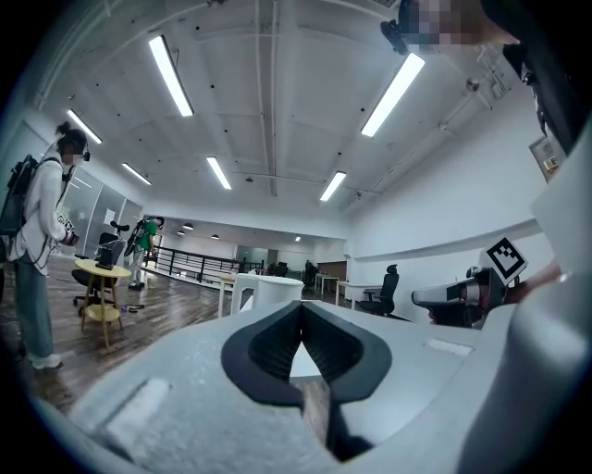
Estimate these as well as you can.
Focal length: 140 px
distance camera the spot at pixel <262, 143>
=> 2.74 m
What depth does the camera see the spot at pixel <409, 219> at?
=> 2.44 m
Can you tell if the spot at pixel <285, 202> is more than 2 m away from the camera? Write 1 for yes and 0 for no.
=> 1
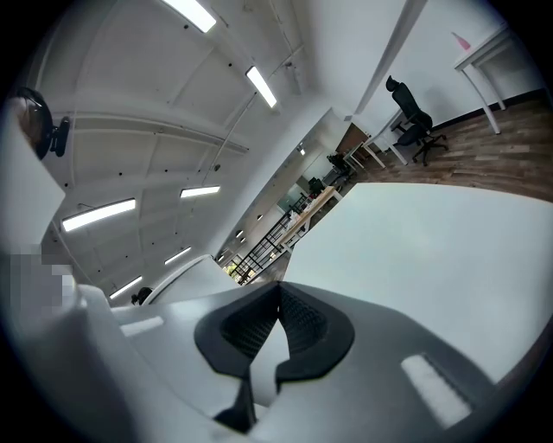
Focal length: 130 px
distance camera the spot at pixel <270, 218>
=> 5.69 m
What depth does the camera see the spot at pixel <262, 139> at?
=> 3.84 m
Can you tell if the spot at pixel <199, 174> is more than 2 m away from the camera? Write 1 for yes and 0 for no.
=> 1
